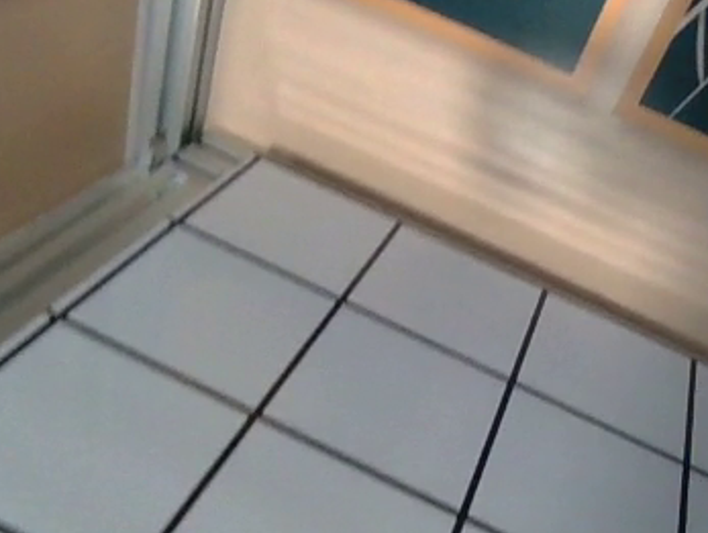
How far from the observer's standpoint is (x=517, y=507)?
34.5cm

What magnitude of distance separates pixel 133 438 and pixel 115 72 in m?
0.26

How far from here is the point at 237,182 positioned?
19.56 inches

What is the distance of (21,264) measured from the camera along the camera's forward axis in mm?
389

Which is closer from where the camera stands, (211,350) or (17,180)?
(211,350)

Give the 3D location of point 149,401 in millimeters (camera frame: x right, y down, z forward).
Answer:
(-85, 57, 340)

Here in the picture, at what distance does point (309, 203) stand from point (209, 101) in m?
0.12

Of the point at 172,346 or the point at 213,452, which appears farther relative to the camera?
the point at 172,346

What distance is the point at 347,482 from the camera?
0.33m

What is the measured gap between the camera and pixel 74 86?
46.8cm

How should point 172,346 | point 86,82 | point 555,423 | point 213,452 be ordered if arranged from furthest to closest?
point 86,82, point 555,423, point 172,346, point 213,452

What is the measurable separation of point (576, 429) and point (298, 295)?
0.16 m

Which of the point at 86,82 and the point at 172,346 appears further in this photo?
the point at 86,82

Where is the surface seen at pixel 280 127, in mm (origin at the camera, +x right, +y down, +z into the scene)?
(-48, -91, 557)

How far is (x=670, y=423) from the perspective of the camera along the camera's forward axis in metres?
0.42

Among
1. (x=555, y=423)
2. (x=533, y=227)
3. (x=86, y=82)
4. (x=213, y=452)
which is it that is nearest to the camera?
(x=213, y=452)

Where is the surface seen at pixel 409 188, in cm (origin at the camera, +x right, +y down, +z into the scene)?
(3.7, -5.0, 54.1)

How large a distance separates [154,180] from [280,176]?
7.7 centimetres

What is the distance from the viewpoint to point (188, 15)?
51.6 centimetres

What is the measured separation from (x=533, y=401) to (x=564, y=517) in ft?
0.24

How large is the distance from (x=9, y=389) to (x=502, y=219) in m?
0.32

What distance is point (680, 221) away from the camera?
0.48 metres

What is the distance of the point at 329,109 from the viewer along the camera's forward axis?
1.765ft
